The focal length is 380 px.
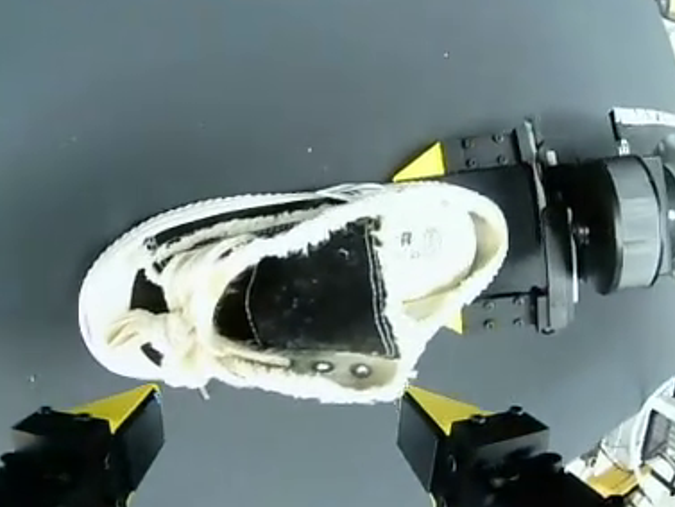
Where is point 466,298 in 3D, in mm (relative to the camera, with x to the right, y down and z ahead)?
(78, 26, 218)

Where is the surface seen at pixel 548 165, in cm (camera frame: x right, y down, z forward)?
(13.5, -5.4, 20.9)

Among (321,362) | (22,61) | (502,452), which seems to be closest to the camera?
(502,452)

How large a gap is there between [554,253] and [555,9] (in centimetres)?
25.9

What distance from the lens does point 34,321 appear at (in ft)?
0.686

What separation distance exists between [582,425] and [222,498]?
0.377 meters

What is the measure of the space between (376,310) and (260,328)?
5.2cm

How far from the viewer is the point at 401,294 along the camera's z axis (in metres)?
0.230

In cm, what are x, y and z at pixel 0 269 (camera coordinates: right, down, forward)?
(-24.8, 1.2, 19.9)

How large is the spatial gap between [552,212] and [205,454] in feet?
0.958

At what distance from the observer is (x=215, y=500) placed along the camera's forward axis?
25.3cm

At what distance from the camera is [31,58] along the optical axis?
7.32 inches

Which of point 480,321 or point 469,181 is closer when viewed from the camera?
point 480,321

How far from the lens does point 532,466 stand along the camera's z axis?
68 millimetres

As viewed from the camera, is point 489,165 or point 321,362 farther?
point 489,165

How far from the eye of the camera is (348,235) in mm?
151

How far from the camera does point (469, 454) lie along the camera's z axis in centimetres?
7.2

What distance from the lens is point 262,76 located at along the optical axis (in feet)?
0.739

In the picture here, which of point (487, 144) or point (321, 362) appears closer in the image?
point (321, 362)

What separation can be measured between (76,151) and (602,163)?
30.9 centimetres

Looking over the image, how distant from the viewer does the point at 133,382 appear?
0.230m

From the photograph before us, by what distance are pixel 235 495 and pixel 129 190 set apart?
25.0 centimetres

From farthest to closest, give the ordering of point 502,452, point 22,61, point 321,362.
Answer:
point 22,61 → point 321,362 → point 502,452
